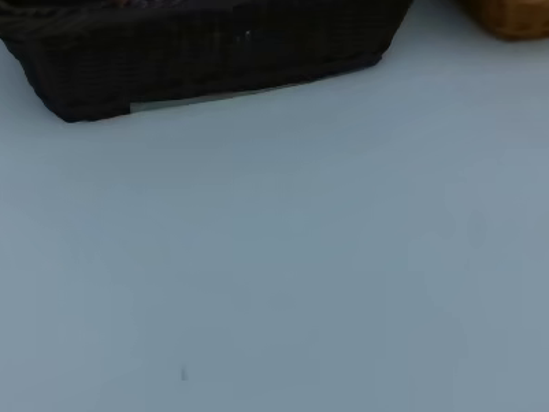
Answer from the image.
1. what is distance between the spot at pixel (x=290, y=219) and the spot at pixel (x=527, y=245)
I need it in inches. Tell me briefly.
Around 5.3in.
2. Estimate the real-world distance between the spot at pixel (x=392, y=236) and the spot at pixel (x=207, y=47). I need it in inches. Tell me briefly.
Around 6.2in, point to point.
3. i need the depth for the spot at pixel (x=527, y=245)
I need it in inches. Tell me briefly.
Maybe 19.0in.
